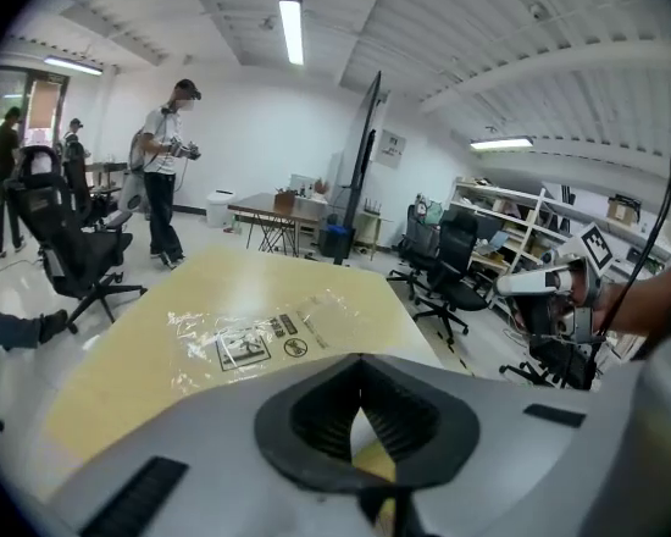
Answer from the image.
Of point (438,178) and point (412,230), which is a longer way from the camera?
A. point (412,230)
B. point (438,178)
B.
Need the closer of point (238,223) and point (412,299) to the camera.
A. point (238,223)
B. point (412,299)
B.
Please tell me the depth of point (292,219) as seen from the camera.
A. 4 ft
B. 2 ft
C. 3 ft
A.
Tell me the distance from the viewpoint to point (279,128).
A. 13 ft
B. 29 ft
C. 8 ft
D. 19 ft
C.
